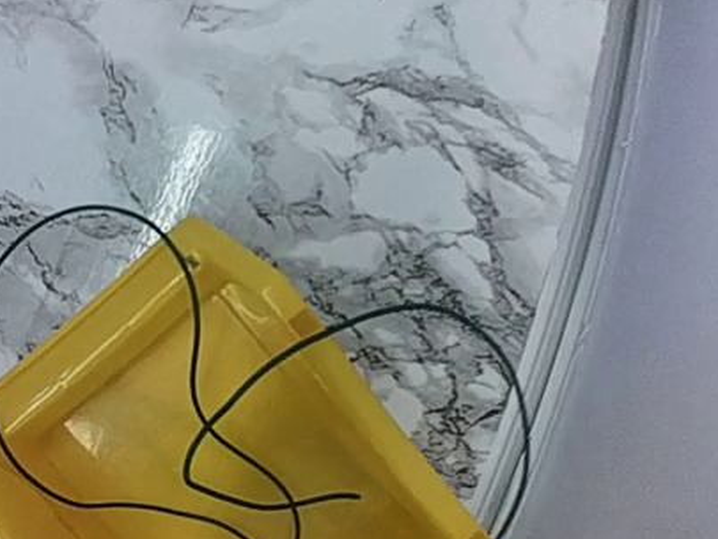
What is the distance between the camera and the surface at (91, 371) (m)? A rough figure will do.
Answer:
0.19 m
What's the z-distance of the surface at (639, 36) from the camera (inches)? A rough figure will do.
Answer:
15 in
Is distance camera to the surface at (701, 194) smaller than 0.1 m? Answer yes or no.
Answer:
No
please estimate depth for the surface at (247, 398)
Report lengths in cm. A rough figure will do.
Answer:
24 cm
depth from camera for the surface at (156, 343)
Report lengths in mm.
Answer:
234 mm
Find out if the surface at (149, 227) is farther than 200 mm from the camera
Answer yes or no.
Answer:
Yes
